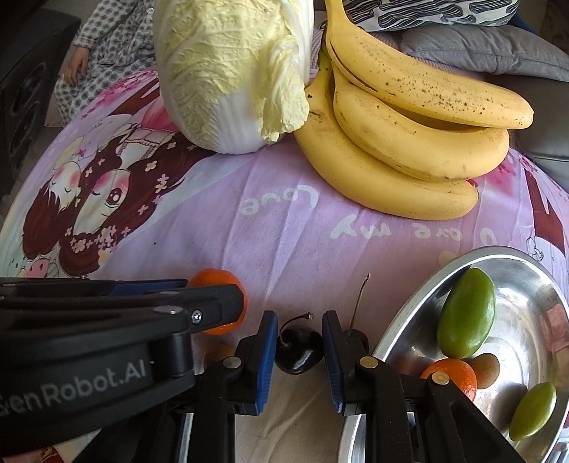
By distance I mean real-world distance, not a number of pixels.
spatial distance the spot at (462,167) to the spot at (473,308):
3.6in
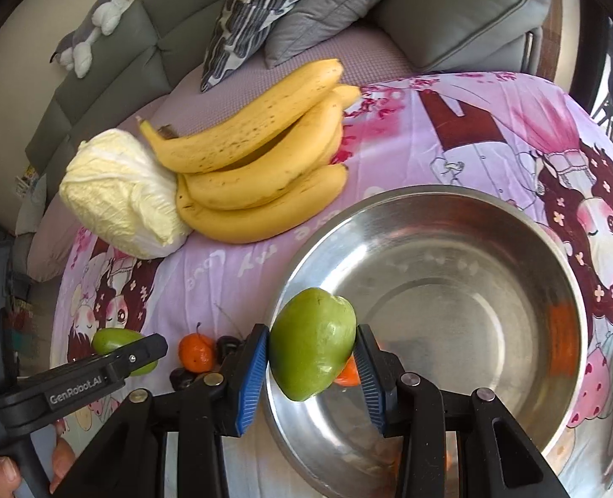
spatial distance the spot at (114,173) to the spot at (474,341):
12.1in
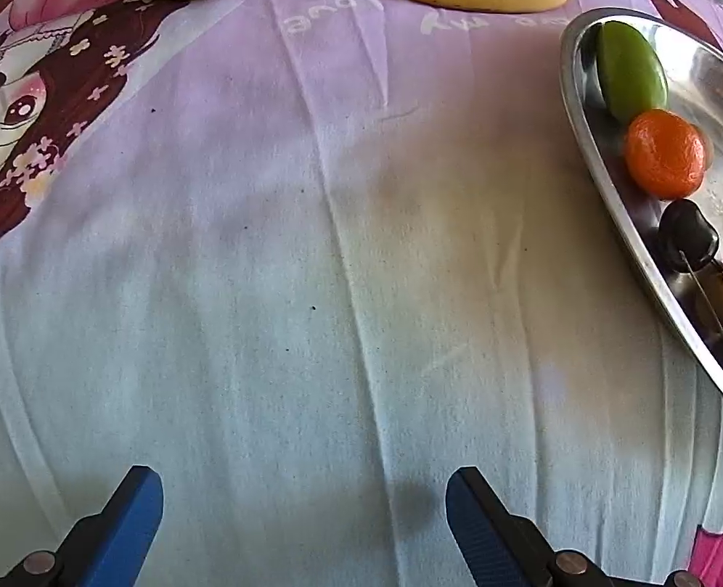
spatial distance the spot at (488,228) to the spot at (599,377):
2.6in
